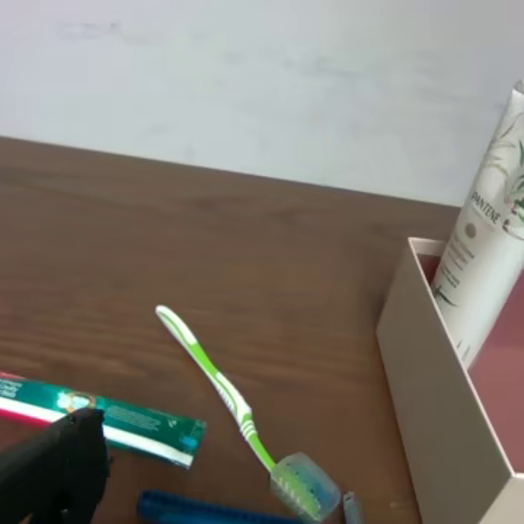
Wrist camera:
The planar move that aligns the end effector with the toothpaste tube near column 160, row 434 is 8.9 centimetres left and 12.7 centimetres down.
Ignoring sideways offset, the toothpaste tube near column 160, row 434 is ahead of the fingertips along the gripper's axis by 12.1 centimetres.
